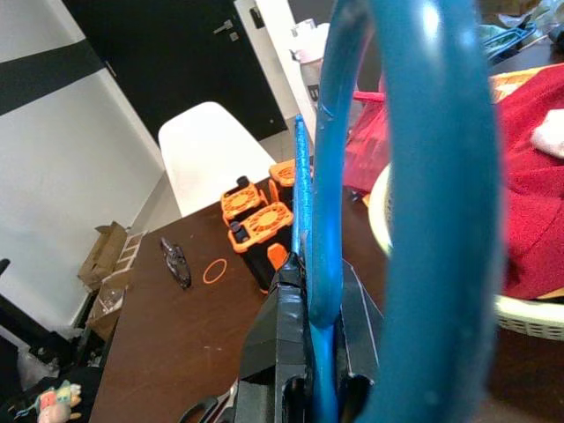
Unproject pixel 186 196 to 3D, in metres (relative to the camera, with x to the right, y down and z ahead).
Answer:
(-0.328, -0.041, 1.183)

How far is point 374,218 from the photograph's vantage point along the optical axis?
334mm

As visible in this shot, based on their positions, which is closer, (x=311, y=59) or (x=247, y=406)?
(x=247, y=406)

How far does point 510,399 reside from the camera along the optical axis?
0.821 feet

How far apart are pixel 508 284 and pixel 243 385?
213 mm

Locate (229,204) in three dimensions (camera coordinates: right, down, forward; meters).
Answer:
(-0.081, -0.006, 0.521)

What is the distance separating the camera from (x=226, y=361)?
39.1 cm

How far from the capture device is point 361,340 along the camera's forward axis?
6.7 centimetres

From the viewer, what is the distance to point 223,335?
0.428m

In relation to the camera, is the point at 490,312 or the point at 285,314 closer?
the point at 490,312

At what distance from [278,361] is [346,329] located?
0.015m

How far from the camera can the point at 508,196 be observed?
0.768ft

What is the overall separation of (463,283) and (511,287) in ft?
0.714

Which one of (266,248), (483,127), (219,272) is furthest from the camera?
(219,272)

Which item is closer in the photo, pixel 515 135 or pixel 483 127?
pixel 483 127

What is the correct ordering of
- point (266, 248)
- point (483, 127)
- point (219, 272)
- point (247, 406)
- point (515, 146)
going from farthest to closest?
1. point (219, 272)
2. point (266, 248)
3. point (515, 146)
4. point (247, 406)
5. point (483, 127)

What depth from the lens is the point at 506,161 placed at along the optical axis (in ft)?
0.914

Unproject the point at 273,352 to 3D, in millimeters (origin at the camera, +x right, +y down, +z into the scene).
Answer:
(-2, 26, 65)

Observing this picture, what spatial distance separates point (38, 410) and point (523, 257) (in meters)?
1.385

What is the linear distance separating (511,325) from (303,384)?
0.227 m

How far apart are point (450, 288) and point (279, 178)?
0.465 metres

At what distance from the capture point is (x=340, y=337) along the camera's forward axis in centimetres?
6.9

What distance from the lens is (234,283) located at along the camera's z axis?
50.1 cm
